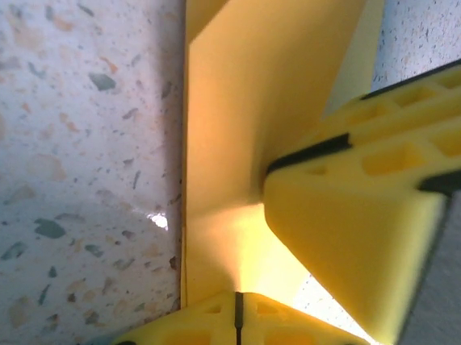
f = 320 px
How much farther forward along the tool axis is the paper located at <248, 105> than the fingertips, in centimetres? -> 0.9
